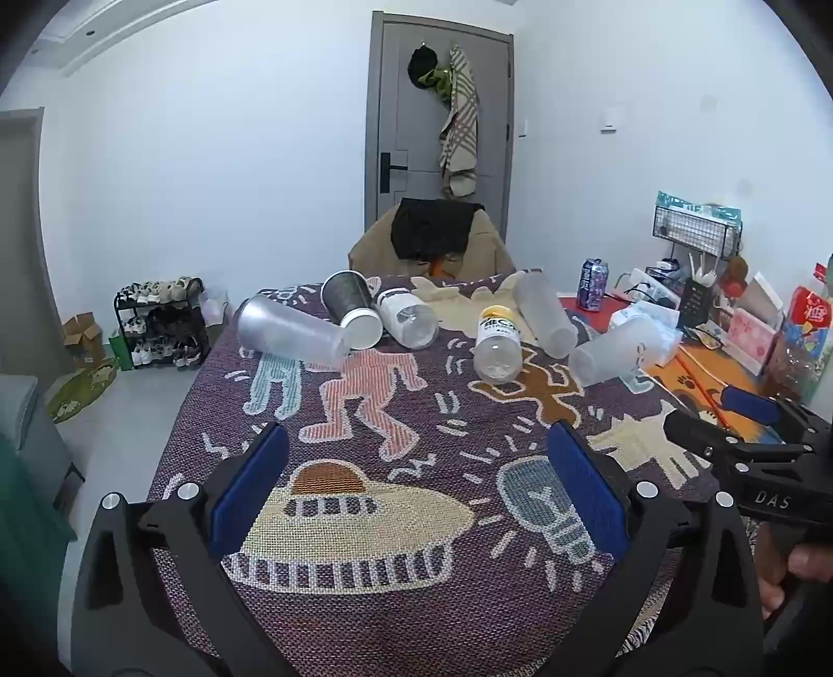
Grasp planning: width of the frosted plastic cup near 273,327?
Best guess: 6.9 cm.
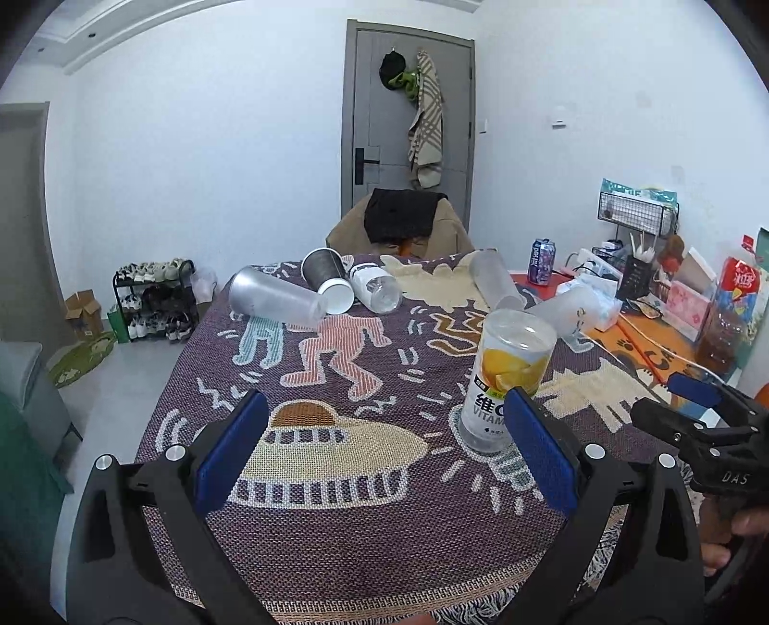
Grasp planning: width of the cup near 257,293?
Best guess: 6.7 cm.
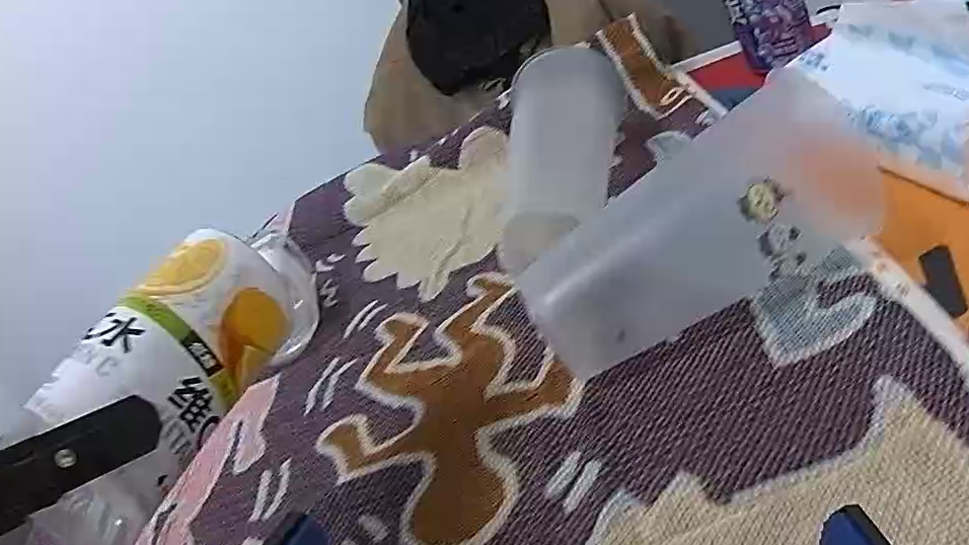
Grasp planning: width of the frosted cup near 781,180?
Best guess: 6.9 cm.
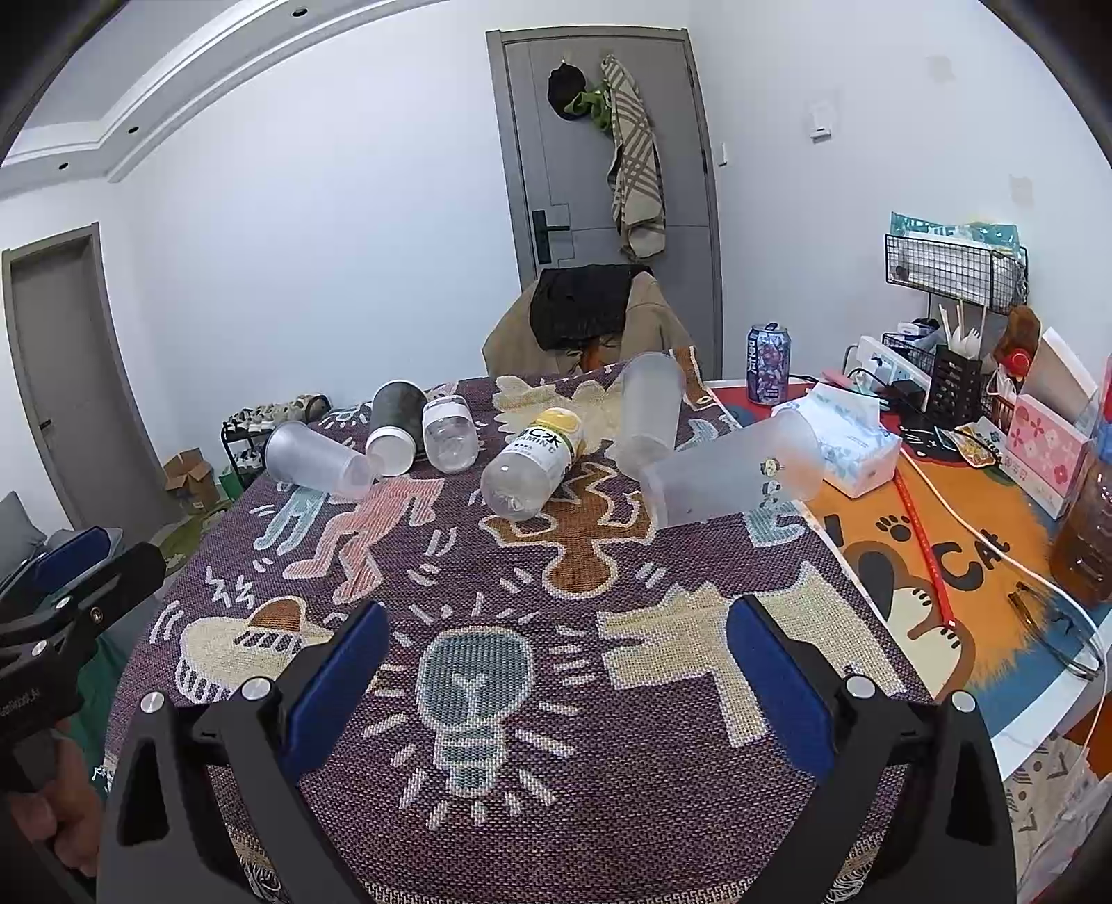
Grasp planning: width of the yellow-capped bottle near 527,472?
Best guess: 6.0 cm.
